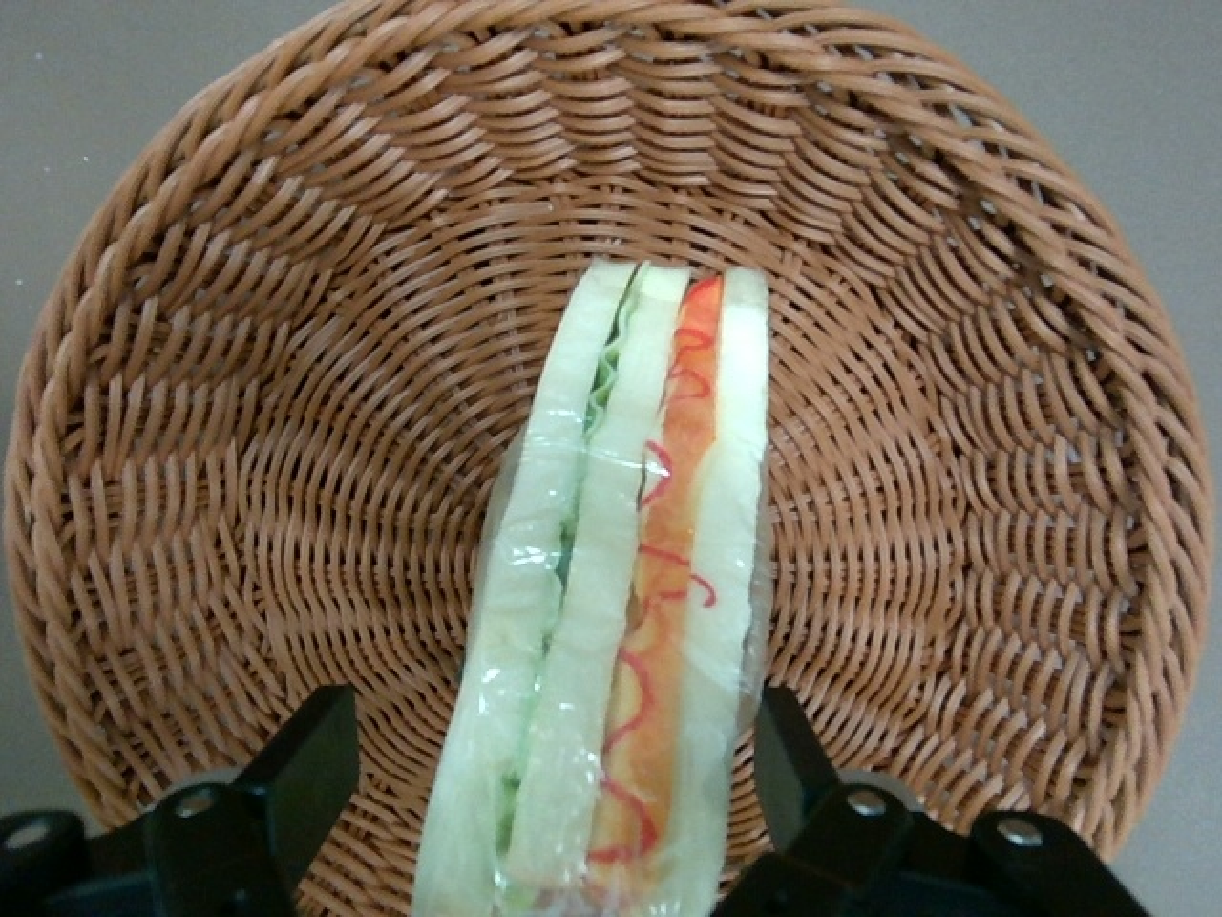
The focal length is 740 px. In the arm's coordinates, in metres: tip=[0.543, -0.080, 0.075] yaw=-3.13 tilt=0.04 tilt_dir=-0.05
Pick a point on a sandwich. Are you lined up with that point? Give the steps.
Sandwich: at (554, 774)
Where the gripper would land: (561, 705)
Error right in the picture ≈ 0.004 m
Error up in the picture ≈ 0.011 m, after correcting for the viewing angle (in raw pixels, the point is below the landing spot)
Picture right, in the arm's axes = (cos(yaw), sin(yaw)) = (cos(-3.13), sin(-3.13)) = (-1.000, -0.012)
Picture up, in the arm's axes = (-sin(yaw), cos(yaw)) = (0.012, -1.000)
Move = error right × picture right + error up × picture up = 0.004 × (-1.000, -0.012) + 0.011 × (0.012, -1.000) = (-0.004, -0.011) m
Goal = tip + move = (0.543, -0.080) + (-0.004, -0.011) = (0.539, -0.091) m
Distance to move = √((-0.004)² + (-0.011)²) = 0.012 m
Lined up (within 0.02 m)? 0.012 < 0.02, so yes
